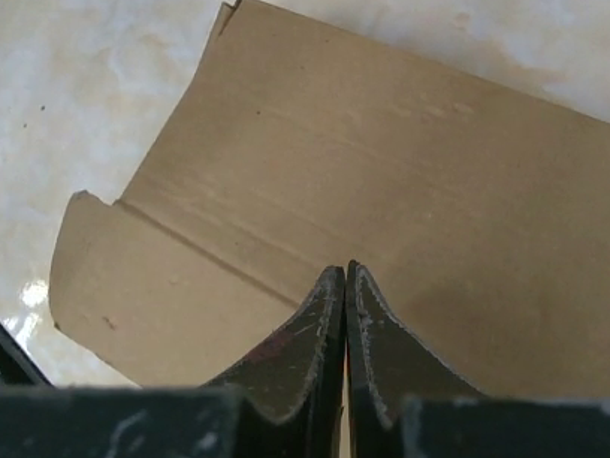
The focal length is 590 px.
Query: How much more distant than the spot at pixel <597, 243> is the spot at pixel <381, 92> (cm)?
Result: around 3.3 cm
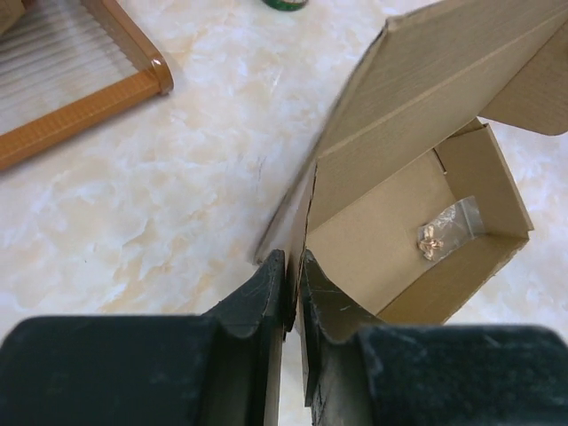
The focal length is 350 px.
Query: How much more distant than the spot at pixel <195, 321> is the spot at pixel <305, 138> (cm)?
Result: around 27.4 cm
